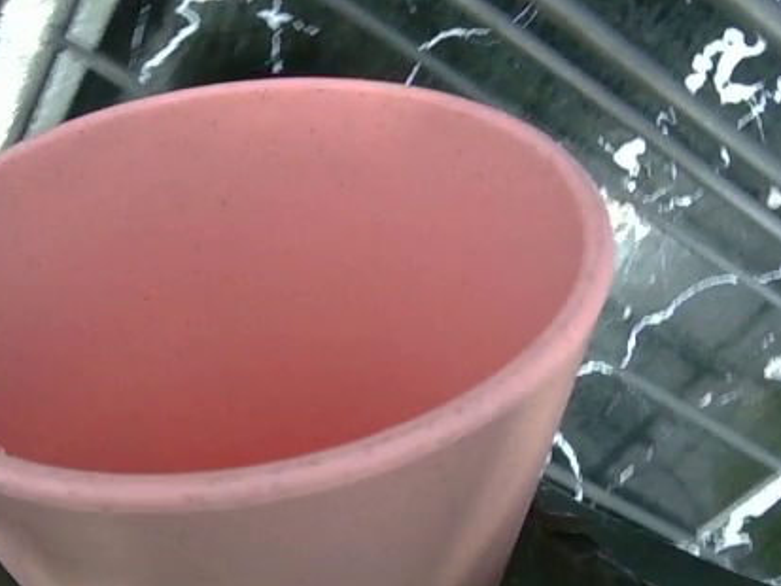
How long is a straight line from the fingertips to the central pink cup?

Roughly 3.1cm.

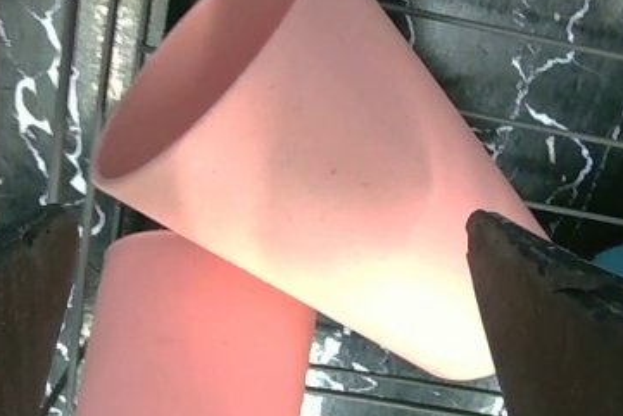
How long is a straight line from the fingertips to the pink cup @ <195, 370>?

Roughly 6.9cm.

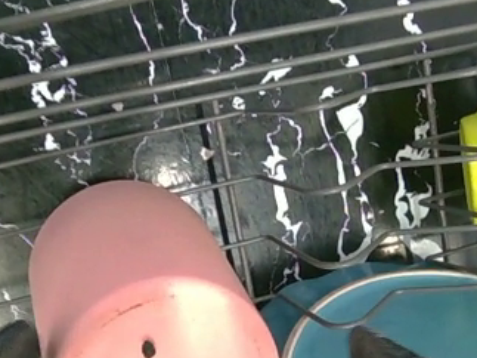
How long is a straight line from the fingertips to the central pink cup @ <160, 351>?

Roughly 1.1cm.

